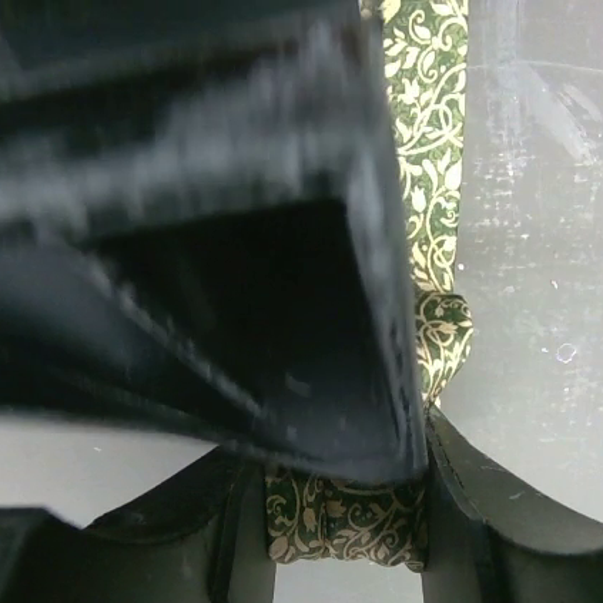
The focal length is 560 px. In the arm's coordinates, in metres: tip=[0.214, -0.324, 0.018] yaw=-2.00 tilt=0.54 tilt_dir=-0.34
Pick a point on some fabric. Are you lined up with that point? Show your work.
Fabric: at (320, 516)
Spot straight below the gripper: (348, 414)
Error right in the picture ~ -0.003 m
Error up in the picture ~ -0.005 m
Picture right, in the arm's axes = (cos(yaw), sin(yaw)) = (cos(-2.00), sin(-2.00)) = (-0.416, -0.909)
Picture up, in the arm's axes = (-sin(yaw), cos(yaw)) = (0.909, -0.416)
Move = error right * picture right + error up * picture up = -0.003 * (-0.416, -0.909) + (-0.005) * (0.909, -0.416) = (-0.003, 0.005) m
Goal = tip + move = (0.214, -0.324) + (-0.003, 0.005) = (0.211, -0.319) m
Length of the move = sqrt((-0.003)**2 + 0.005**2) = 0.006 m
Lined up (within 0.02 m)? 0.006 < 0.02, so yes
